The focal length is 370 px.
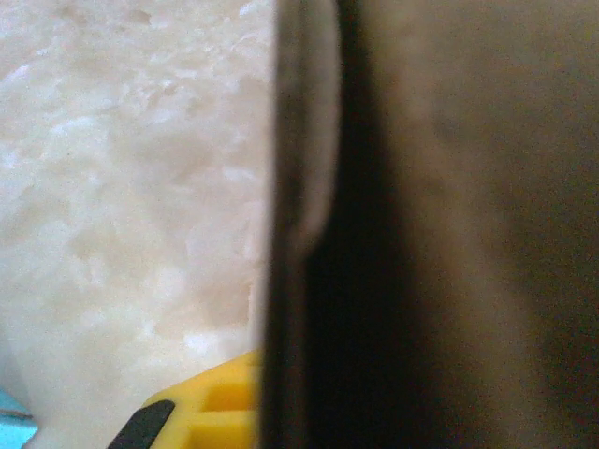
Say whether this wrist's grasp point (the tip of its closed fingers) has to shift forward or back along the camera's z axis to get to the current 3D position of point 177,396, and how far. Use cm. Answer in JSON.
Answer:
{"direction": "back", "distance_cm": 2.8}

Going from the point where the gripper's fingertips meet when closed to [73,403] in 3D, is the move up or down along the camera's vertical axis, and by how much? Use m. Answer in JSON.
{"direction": "down", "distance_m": 0.031}

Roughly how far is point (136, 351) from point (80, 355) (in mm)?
21

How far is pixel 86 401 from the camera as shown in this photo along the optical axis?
13.6 cm

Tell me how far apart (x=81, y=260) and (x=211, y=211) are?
0.061m

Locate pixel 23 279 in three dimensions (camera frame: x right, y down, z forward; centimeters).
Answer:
(-11.4, 2.2, 15.5)

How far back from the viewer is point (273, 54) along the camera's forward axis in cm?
24.6

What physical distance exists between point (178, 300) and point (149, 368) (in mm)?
29

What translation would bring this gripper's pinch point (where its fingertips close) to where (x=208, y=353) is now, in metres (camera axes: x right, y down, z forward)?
(-0.036, 0.017, 0.056)

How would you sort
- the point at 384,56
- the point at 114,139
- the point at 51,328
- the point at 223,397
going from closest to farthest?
the point at 223,397
the point at 51,328
the point at 114,139
the point at 384,56

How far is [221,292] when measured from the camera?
16.3cm

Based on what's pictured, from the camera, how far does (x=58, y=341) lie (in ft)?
0.475

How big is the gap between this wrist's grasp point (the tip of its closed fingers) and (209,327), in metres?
0.071

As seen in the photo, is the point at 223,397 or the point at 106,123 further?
the point at 106,123

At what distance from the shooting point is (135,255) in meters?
0.166

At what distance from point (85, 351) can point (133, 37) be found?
19.6cm

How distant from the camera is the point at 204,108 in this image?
0.214 m

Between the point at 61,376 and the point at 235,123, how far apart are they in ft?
0.487

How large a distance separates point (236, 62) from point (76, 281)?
163mm

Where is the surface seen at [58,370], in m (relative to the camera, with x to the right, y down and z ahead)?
(-0.090, 0.055, 0.140)

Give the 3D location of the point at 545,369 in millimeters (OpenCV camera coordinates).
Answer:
(95, 54, 137)

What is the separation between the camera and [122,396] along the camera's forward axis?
5.45 inches

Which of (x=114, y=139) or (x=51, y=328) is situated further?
(x=114, y=139)

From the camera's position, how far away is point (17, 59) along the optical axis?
0.215m

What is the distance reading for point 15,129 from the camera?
19.1 cm

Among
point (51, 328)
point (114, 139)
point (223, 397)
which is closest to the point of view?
point (223, 397)

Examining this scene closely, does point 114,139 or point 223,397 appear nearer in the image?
point 223,397
